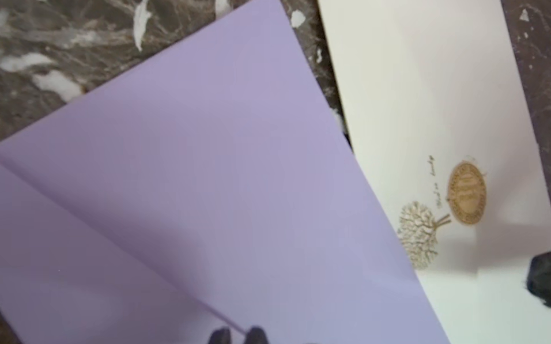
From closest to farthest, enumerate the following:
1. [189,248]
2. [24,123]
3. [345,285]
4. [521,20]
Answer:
[24,123] < [189,248] < [345,285] < [521,20]

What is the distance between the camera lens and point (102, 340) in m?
0.10

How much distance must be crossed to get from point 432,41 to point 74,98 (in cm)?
14.1

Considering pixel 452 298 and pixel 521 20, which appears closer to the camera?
pixel 452 298

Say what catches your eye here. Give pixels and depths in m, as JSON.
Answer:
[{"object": "lilac envelope", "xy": [207, 176], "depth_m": 0.116}]

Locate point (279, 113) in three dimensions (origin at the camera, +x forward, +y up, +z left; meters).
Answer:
(0.128, 0.019, -0.001)

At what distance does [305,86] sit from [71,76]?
74mm

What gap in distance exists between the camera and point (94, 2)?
99mm

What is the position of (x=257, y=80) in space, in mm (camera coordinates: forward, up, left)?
(124, 28, 6)

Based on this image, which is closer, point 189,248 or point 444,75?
point 189,248

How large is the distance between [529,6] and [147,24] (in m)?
0.19

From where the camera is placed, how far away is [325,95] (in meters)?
0.14

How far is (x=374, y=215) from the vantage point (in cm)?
14.8

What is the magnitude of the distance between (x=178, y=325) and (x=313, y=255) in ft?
0.16

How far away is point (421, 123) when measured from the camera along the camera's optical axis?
0.16 m

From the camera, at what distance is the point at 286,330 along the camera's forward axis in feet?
0.43

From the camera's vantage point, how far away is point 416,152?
0.16m

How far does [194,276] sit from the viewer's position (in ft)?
0.38
